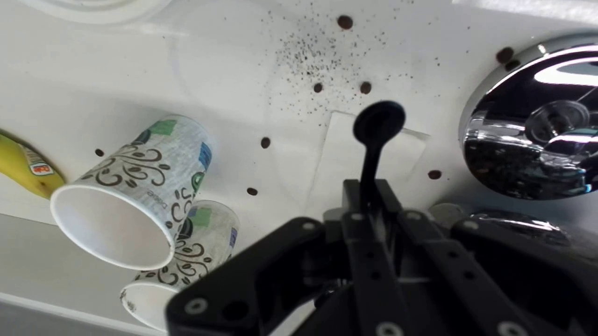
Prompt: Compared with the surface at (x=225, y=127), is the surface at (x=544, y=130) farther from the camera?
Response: no

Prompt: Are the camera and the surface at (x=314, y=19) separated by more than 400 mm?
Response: no

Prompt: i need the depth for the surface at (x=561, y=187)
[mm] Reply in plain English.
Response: Around 264 mm.

